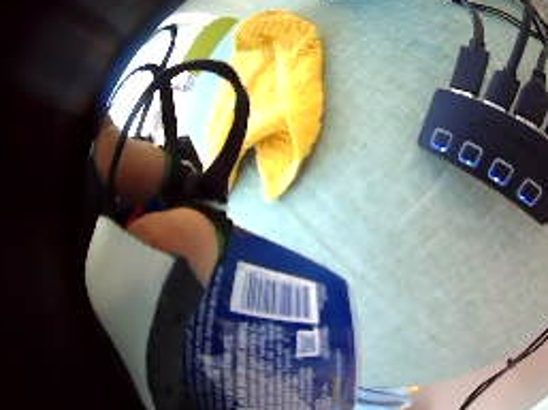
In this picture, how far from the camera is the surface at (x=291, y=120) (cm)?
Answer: around 13.0 centimetres
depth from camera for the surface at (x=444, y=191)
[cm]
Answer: around 7.2 centimetres
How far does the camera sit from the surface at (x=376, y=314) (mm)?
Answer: around 122 millimetres
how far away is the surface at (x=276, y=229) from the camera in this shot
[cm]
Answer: around 20.0 centimetres
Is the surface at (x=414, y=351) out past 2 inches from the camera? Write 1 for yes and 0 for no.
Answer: 1
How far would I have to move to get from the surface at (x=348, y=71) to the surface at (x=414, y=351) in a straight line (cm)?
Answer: around 28.2 centimetres
